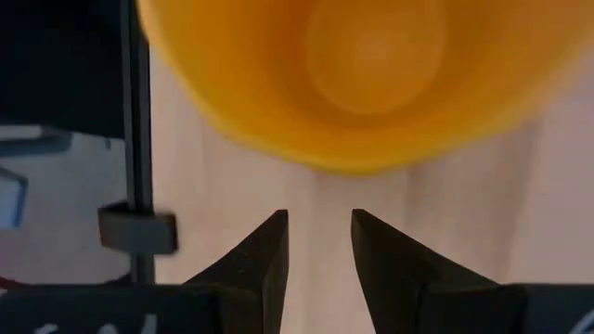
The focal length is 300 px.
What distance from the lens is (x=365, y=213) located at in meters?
0.101

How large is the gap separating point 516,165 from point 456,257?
49 mm

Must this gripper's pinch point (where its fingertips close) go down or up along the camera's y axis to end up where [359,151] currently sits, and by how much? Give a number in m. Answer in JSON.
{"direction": "up", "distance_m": 0.022}

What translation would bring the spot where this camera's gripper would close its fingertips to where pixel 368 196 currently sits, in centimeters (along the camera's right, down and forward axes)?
(2.6, -0.5, 3.9)

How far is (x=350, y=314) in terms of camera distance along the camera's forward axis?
15.9cm

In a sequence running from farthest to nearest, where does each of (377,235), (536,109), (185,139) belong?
(185,139), (536,109), (377,235)

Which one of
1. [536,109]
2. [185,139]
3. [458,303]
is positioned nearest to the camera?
[458,303]

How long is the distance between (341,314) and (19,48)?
0.264 m

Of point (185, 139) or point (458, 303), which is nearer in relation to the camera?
point (458, 303)

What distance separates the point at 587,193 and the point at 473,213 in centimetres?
4.3

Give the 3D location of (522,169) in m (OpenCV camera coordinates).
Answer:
(0.099, 0.000, 0.128)

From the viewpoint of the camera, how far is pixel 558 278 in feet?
0.426

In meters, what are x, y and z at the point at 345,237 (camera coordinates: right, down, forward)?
(0.026, 0.036, 0.154)

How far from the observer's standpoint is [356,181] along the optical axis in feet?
0.488

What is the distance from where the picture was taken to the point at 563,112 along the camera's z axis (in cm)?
12.2

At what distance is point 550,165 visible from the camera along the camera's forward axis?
0.125 meters

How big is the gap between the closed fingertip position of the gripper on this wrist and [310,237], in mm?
54

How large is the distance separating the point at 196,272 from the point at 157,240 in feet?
0.100

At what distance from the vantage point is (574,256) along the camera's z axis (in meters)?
0.127

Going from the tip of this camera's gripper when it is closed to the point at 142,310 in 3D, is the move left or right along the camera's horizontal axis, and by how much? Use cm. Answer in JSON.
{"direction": "left", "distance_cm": 2.8}

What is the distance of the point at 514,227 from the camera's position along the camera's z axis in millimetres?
132

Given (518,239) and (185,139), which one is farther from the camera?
(185,139)

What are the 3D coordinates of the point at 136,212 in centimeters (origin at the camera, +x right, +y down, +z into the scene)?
(-9.9, 2.8, 18.8)

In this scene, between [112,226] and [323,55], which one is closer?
[323,55]

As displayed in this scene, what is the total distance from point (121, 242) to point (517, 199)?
217 mm

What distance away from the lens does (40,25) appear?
192mm

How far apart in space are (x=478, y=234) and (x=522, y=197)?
24 millimetres
